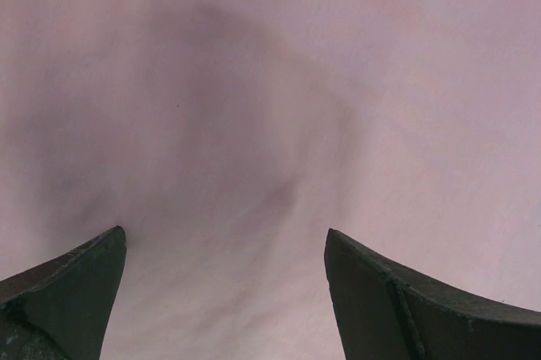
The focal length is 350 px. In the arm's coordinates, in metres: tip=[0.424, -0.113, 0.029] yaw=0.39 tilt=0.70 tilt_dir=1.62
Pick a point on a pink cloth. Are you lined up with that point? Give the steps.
Pink cloth: at (228, 124)
Where the gripper would land if it went straight down: (213, 224)
Error right in the image ≈ 0.006 m
Error up in the image ≈ 0.046 m
Image right, in the arm's axes = (cos(yaw), sin(yaw)) = (cos(0.39), sin(0.39)) = (0.925, 0.380)
Image up, in the arm's axes = (-sin(yaw), cos(yaw)) = (-0.380, 0.925)
Move = error right × image right + error up × image up = 0.006 × (0.925, 0.380) + 0.046 × (-0.380, 0.925) = (-0.012, 0.045) m
Target = tip + move = (0.424, -0.113) + (-0.012, 0.045) = (0.412, -0.068) m
Distance to move = √((-0.012)² + 0.045²) = 0.047 m
Lined up (within 0.02 m)? 0.047 ≥ 0.02, so no
